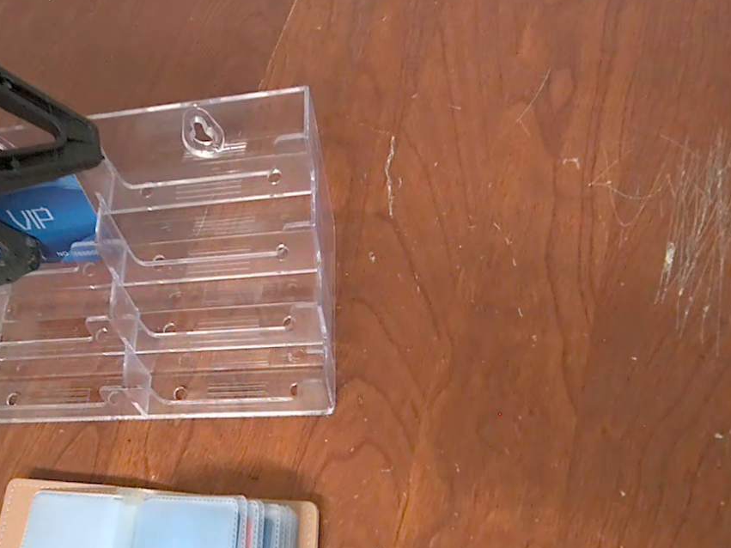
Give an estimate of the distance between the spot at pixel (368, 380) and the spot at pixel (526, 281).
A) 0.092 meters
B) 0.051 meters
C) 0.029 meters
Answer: A
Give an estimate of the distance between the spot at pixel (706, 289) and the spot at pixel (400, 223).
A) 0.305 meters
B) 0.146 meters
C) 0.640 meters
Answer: B
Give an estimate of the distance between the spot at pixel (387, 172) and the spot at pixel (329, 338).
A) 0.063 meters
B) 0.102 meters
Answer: B
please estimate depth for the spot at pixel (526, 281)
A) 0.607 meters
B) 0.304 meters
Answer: B
